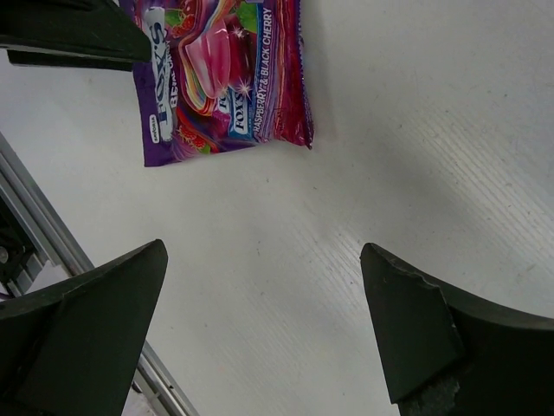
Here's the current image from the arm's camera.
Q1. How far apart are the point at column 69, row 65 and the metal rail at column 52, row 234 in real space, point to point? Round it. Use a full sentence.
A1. The Euclidean distance from the point at column 69, row 65 to the metal rail at column 52, row 234 measures 20 cm.

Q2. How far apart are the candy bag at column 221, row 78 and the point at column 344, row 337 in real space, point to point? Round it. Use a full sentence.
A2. The Euclidean distance from the candy bag at column 221, row 78 to the point at column 344, row 337 measures 20 cm.

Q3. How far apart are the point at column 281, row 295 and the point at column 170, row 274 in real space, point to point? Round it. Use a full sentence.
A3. The Euclidean distance from the point at column 281, row 295 to the point at column 170, row 274 measures 11 cm.

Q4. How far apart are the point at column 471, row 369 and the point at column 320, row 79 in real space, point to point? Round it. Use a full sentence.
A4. The Euclidean distance from the point at column 471, row 369 to the point at column 320, row 79 measures 21 cm.

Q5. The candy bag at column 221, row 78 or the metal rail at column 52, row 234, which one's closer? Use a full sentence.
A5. Out of the metal rail at column 52, row 234 and the candy bag at column 221, row 78, closest to the camera is the candy bag.

